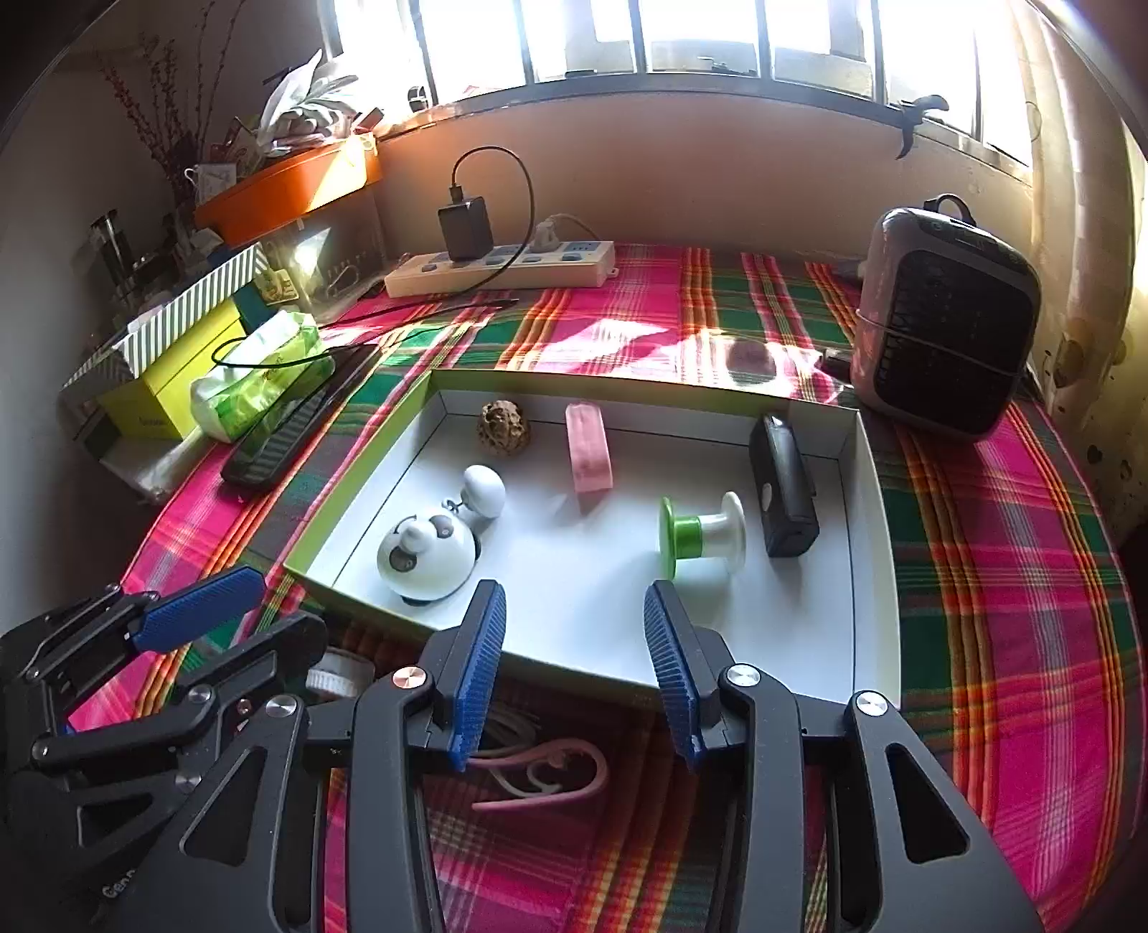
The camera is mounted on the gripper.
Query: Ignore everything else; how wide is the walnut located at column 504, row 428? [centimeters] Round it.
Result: My estimate is 3 cm.
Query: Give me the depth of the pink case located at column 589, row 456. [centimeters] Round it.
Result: Approximately 20 cm.
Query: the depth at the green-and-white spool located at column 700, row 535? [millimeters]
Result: About 163 mm.
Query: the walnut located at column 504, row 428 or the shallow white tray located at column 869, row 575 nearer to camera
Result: That's the shallow white tray.
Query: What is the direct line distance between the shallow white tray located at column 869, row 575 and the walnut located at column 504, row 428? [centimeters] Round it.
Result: Roughly 18 cm in a straight line.
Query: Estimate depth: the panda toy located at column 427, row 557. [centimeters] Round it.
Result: Estimated at 18 cm.
